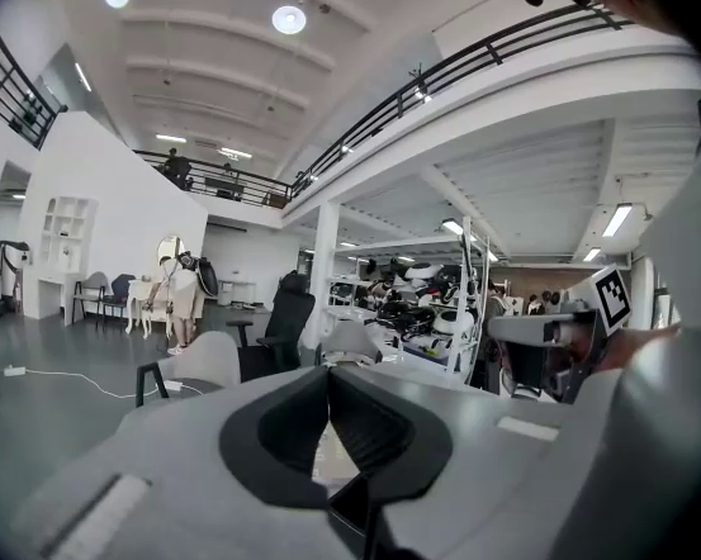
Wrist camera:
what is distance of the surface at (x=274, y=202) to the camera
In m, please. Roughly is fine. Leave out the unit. 5.2
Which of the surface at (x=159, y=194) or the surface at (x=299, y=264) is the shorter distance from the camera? surface at (x=159, y=194)
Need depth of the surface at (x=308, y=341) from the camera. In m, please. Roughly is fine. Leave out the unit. 3.1
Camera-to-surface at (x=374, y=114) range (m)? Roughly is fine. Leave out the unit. 2.5
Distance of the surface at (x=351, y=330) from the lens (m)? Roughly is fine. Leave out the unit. 1.7
